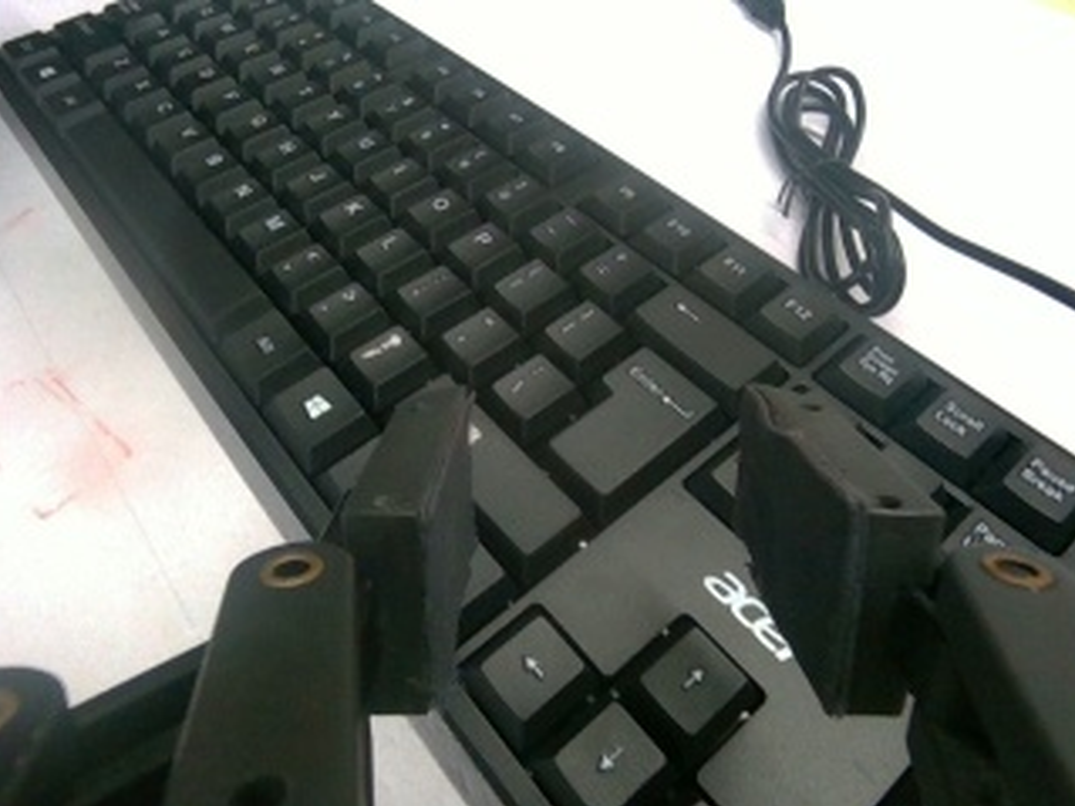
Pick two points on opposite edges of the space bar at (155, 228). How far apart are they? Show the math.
True size ≈ 1.7 cm
Opposite edges: (135, 246), (184, 204)
Apparent size = sqrt((184 - 135)^2 + (246 - 204)^2) = 65 px
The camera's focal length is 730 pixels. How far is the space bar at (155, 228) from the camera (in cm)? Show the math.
Distance from the camera = focal length * true size / apparent size = 730 * 1.7 / 65 = 19.1 cm
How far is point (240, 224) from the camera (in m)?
0.196
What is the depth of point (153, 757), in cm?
6.1
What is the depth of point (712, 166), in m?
0.240
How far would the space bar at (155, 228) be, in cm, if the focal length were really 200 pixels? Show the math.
Distance from the camera = focal length * true size / apparent size = 200 * 1.7 / 65 = 5.2 cm
